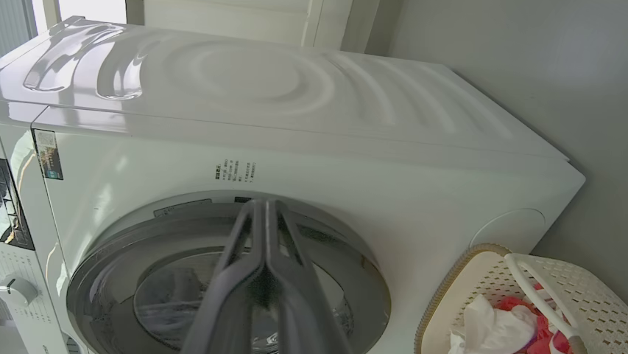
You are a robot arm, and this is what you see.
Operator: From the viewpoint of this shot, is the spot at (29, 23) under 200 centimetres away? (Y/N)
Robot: Y
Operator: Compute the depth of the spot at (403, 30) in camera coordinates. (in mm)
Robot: About 1077 millimetres from the camera.
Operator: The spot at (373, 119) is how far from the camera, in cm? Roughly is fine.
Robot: 53 centimetres or so.
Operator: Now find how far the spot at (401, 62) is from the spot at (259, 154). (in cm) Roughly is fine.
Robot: About 50 centimetres.
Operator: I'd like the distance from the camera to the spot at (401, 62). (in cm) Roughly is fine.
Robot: 79 centimetres.
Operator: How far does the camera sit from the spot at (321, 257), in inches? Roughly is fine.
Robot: I'd estimate 18 inches.
